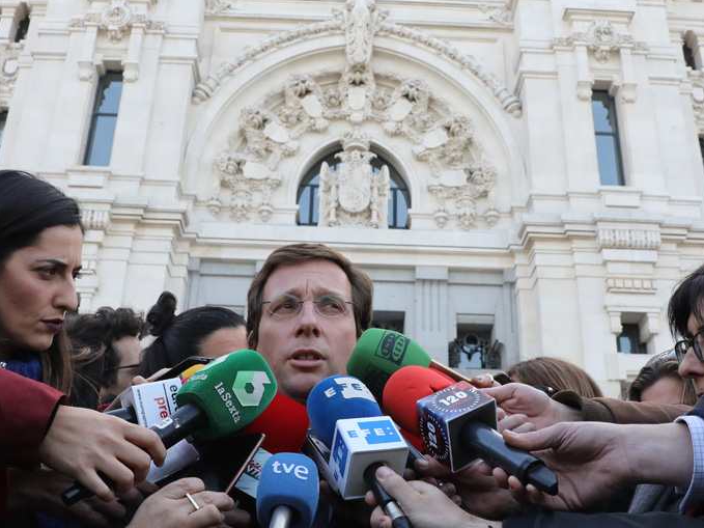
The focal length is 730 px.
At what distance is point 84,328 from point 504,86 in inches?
426

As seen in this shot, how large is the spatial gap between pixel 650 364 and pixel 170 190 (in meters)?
9.62

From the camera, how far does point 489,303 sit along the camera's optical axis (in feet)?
42.2

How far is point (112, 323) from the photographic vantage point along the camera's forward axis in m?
5.39

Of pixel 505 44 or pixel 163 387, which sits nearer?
pixel 163 387

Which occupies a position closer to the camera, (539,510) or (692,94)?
(539,510)

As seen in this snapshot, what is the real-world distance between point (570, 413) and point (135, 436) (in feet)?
5.36

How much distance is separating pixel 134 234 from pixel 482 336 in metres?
6.25

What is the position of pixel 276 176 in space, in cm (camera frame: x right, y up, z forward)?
(-143, 162, 1377)

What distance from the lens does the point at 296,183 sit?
13721 mm

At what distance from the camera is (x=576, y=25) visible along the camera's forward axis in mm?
14125

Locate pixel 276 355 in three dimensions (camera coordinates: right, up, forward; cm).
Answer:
(-30, -36, 285)

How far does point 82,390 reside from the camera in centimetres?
365

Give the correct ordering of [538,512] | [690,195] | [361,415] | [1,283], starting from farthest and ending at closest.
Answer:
1. [690,195]
2. [1,283]
3. [361,415]
4. [538,512]

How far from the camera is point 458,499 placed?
7.34 ft

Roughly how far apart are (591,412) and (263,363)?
4.47 feet

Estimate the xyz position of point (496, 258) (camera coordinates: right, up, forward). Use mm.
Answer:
(2551, 83, 13050)

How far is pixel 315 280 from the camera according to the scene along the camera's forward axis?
3058 mm

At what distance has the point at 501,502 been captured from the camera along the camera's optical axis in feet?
7.29

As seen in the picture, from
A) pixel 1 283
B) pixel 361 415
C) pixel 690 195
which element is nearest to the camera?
pixel 361 415

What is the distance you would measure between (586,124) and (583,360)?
443 centimetres

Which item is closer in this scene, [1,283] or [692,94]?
[1,283]

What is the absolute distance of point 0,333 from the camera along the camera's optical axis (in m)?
2.78
